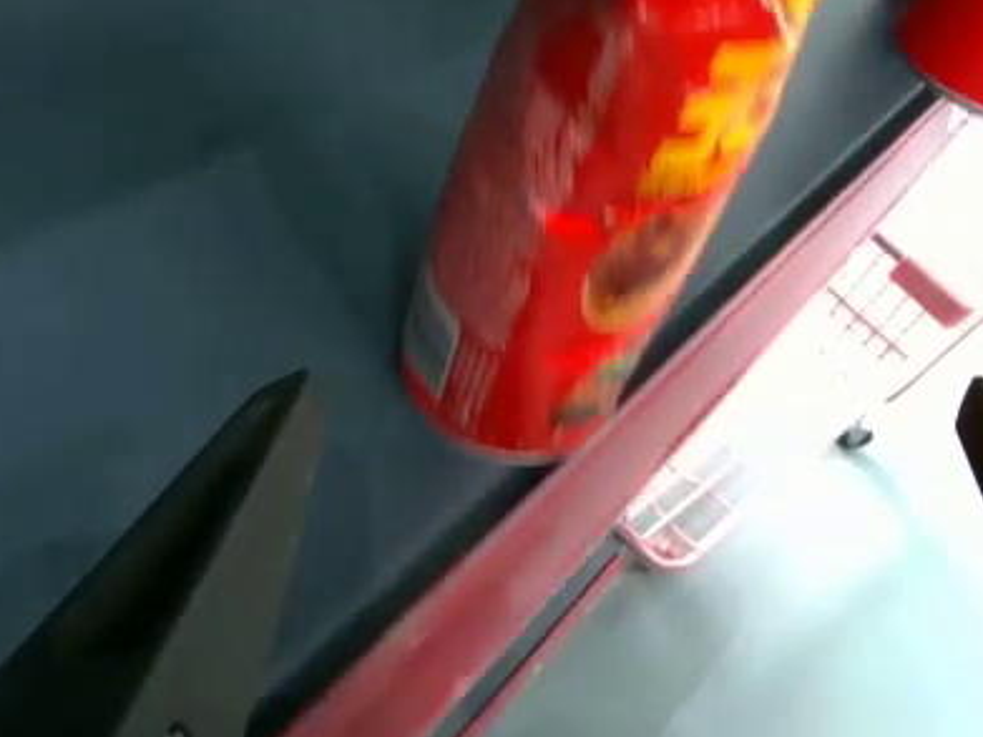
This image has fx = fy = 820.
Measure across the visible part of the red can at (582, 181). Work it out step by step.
Actual size ≈ 5.7 cm
Edges: (464, 133), (708, 234)
Size in pixels = √((708 - 464)² + (234 - 133)²) = 264 px
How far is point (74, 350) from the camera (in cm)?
20.5
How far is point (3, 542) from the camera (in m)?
0.177
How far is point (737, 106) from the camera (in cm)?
14.6
